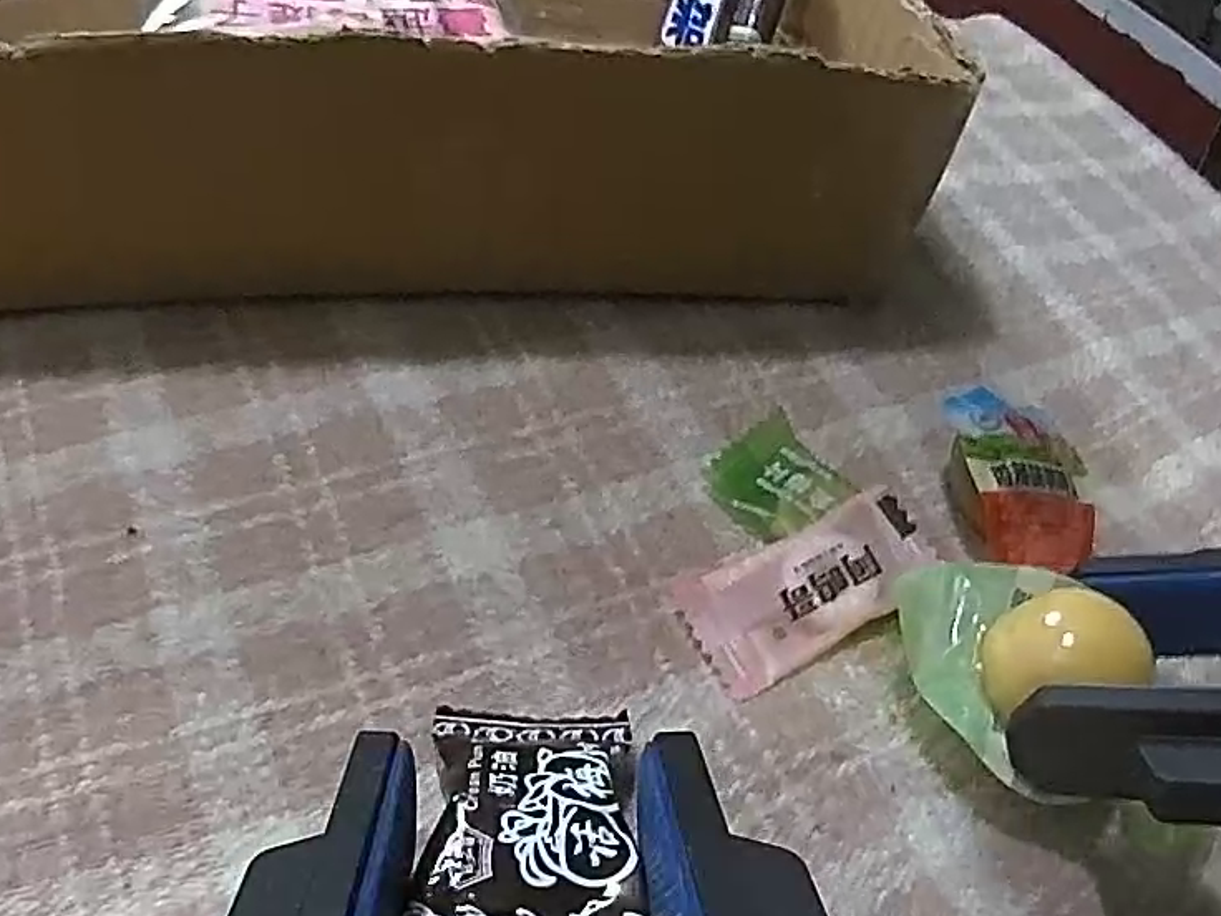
For someone standing in front of the camera and facing it, is the open cardboard box at <349, 178> to their left or right? Answer: Right
Suppose the green sachet at <772, 477> and the black candy packet at <535, 858> trade spots. Would the green sachet at <772, 477> then be the one farther left in the image? Answer: Yes
Making a collage where they overlap and the real depth order is kept, which of the green sachet at <772, 477> or the black candy packet at <535, 858> goes behind? Answer: The green sachet
Approaching the pink sachet at <797, 601> to sweep it over to the black candy packet at <535, 858>: come at it from the left or right, in camera terms? Answer: Right
Suppose two grippers wait at opposite side edges of the image. Which one, right or left, has the longer reach to the open cardboard box at <349, 178>? Answer: Right
